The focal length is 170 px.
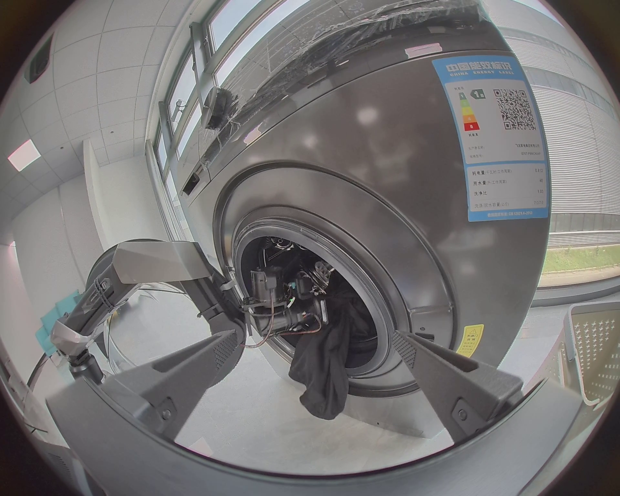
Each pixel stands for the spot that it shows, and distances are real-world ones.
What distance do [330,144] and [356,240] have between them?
87 mm

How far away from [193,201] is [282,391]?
0.714 metres

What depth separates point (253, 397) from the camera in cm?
51.3

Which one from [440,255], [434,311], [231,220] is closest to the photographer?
[440,255]

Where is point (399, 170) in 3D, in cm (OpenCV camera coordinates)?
(6.1, -5.3, 10.2)

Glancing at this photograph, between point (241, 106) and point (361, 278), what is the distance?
223 mm

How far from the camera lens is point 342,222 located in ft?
0.501

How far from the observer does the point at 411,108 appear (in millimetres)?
78

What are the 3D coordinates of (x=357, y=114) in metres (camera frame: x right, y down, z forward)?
(0.033, -0.095, 0.098)

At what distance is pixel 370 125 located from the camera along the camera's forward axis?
98 mm

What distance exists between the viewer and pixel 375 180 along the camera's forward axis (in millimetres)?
115

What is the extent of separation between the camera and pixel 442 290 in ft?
0.385

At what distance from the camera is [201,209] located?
1.034 feet

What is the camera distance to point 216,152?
199 millimetres

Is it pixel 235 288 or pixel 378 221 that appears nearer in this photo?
pixel 378 221

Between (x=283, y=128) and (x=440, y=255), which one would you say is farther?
(x=283, y=128)

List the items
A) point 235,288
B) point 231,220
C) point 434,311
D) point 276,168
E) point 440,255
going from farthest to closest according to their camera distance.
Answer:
1. point 235,288
2. point 231,220
3. point 276,168
4. point 434,311
5. point 440,255

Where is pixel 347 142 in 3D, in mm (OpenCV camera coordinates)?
(28, -79, 112)

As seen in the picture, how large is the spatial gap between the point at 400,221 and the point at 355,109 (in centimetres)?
9.0

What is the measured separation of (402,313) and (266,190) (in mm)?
204

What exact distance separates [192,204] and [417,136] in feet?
1.399

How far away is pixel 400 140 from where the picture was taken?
9.2 centimetres

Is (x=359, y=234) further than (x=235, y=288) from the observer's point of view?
No
